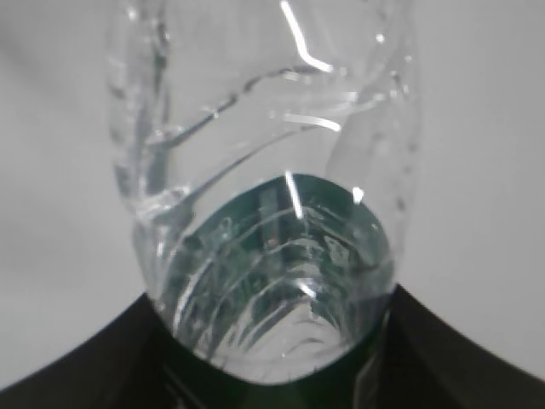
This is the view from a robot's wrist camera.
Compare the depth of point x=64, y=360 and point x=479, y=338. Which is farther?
As for point x=64, y=360 and point x=479, y=338, the farther away is point x=479, y=338.

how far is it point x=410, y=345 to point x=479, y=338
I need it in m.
The vector from point x=410, y=345 to point x=479, y=338 has a length of 0.312 m.

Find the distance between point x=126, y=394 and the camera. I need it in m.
The estimated depth of point x=126, y=394 from the camera is 0.066 m.

